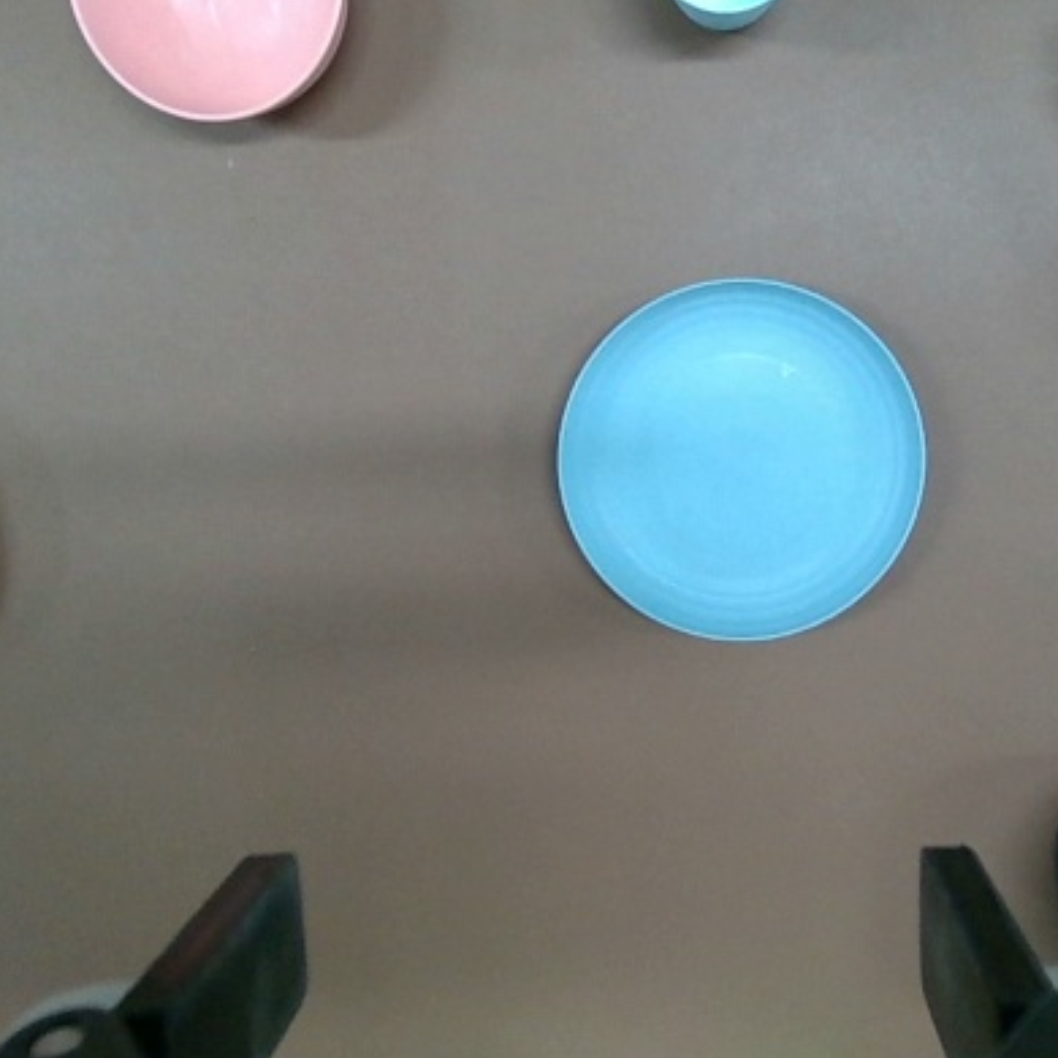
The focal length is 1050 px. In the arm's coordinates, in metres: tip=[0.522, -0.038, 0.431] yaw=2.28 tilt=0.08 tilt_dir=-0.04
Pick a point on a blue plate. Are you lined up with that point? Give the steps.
Blue plate: pixel (741, 443)
Where the gripper would land: (699, 455)
Offset right in the image ≈ 0.024 m
Offset up in the image ≈ 0.007 m
Image right, in the arm's axes = (cos(yaw), sin(yaw)) = (cos(2.28), sin(2.28)) = (-0.651, 0.759)
Image up, in the arm's axes = (-sin(yaw), cos(yaw)) = (-0.759, -0.651)
Move = offset right × image right + offset up × image up = 0.024 × (-0.651, 0.759) + 0.007 × (-0.759, -0.651) = (-0.021, 0.014) m
Goal = tip + move = (0.522, -0.038) + (-0.021, 0.014) = (0.501, -0.024) m
Length of the move = √((-0.021)² + 0.014²) = 0.025 m
Lined up (within 0.02 m)? 0.025 ≥ 0.02, so no
